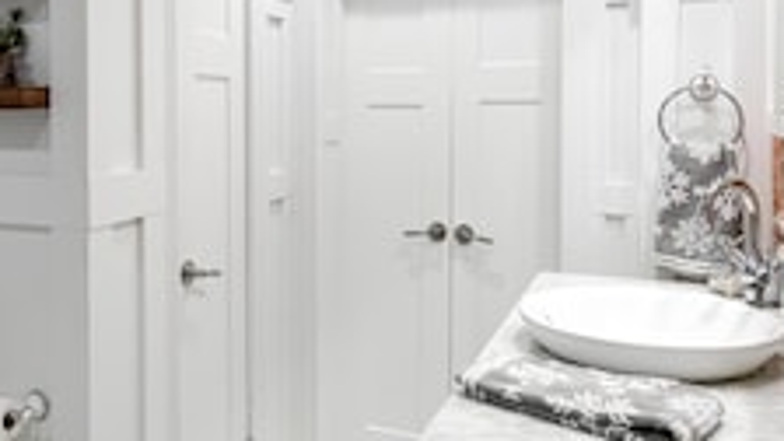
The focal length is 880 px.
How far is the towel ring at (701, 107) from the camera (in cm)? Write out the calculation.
Edge pixels: (656, 118), (746, 118)
Physical span ≈ 21.4 cm
Span in pixels = 746 - 656 = 90 px
Distance from the camera = focal length × physical span / span in pixels = 880 × 21.4 / 90 = 209.2 cm
